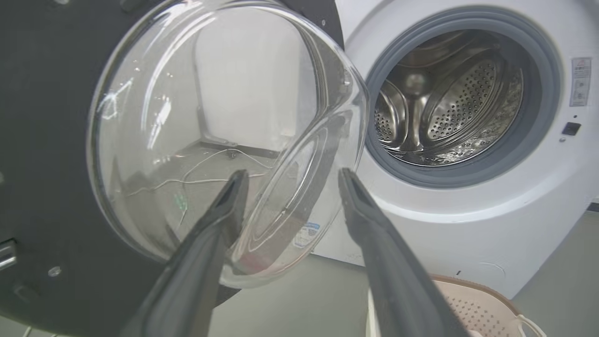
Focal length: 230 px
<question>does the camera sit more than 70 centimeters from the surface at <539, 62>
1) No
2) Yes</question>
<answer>1</answer>
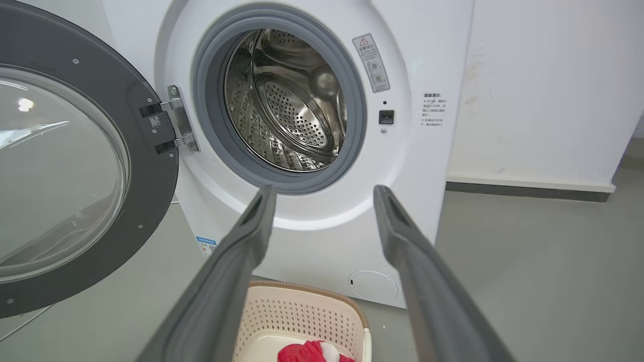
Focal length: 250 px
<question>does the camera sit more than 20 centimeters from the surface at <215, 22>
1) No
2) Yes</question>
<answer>2</answer>
